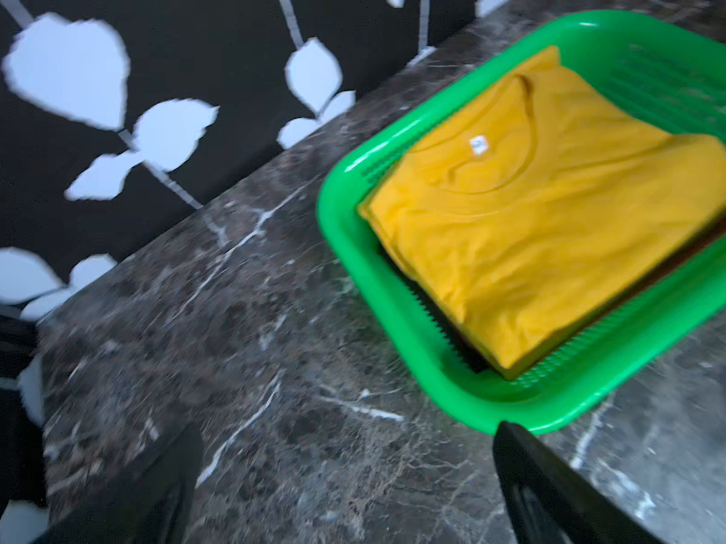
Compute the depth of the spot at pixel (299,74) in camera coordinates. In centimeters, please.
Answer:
40.7 centimeters
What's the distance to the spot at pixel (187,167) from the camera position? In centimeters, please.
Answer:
39.8 centimeters
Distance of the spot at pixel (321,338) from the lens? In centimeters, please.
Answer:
34.0 centimeters
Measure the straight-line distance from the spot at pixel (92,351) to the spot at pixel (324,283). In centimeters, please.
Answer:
31.9 centimeters
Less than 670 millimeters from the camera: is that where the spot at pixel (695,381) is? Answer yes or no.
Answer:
yes
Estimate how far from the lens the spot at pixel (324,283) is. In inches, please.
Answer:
14.4 inches
